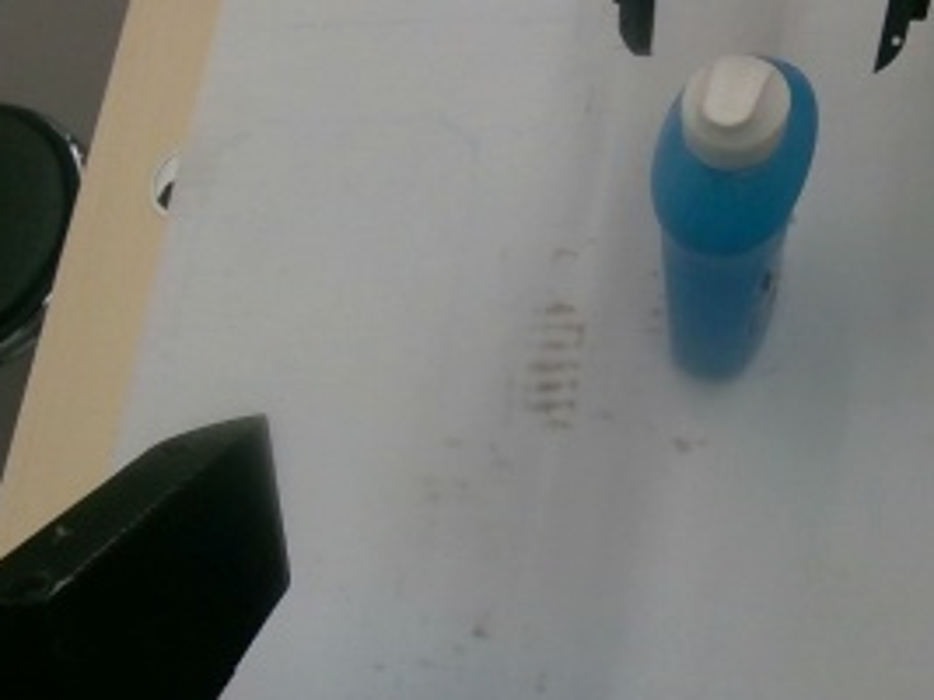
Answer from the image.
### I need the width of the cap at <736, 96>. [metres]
0.031 m.

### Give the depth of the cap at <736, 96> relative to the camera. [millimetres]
221 mm.

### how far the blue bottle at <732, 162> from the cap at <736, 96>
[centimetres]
2.0 cm.

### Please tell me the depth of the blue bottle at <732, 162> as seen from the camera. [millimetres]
233 mm.

